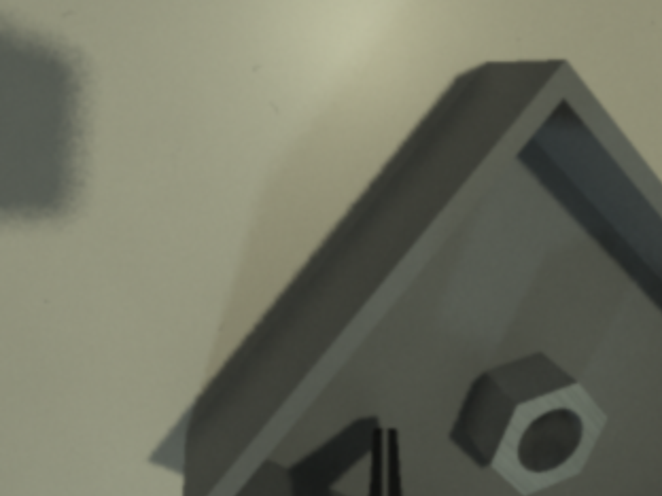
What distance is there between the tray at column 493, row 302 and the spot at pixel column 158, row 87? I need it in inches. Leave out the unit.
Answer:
4
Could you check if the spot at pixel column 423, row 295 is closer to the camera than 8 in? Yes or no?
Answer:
yes
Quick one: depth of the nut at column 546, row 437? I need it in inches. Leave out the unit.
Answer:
6
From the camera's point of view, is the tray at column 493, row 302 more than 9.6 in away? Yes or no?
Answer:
no
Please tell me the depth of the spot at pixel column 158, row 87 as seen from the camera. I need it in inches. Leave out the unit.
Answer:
4
